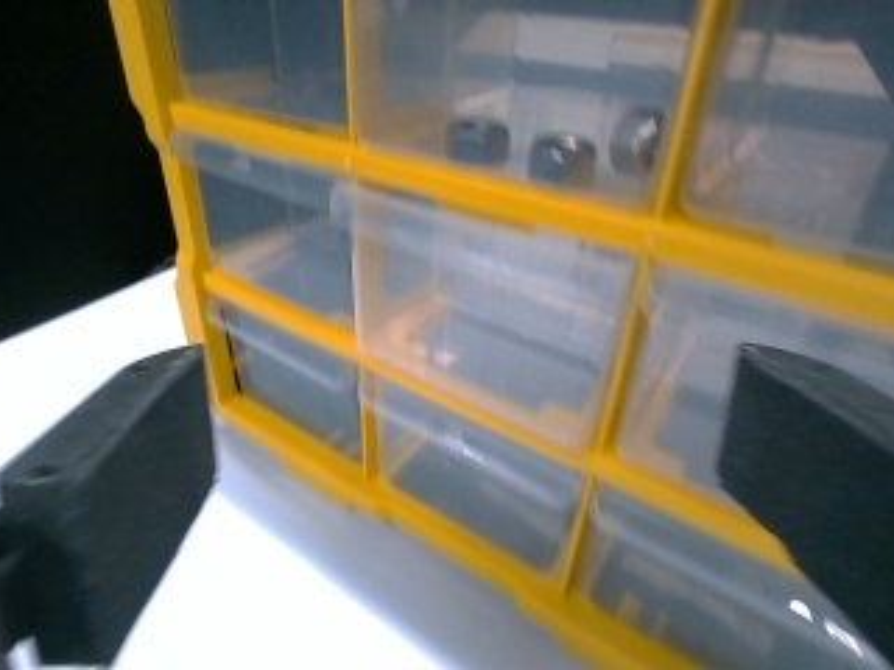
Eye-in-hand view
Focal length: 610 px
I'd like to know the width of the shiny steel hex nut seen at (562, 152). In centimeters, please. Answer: about 2.0 cm
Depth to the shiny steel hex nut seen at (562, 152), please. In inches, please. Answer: about 7.5 in
